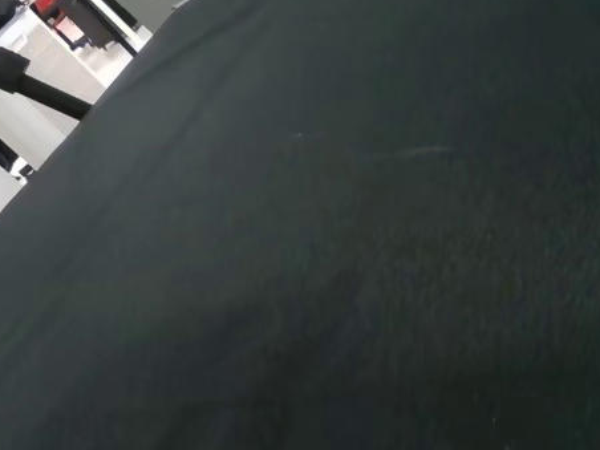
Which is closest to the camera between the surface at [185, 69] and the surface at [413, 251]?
surface at [413, 251]
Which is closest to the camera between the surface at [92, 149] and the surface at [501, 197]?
surface at [501, 197]
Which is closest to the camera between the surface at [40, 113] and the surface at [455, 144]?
surface at [455, 144]
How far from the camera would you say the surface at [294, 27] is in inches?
18.9
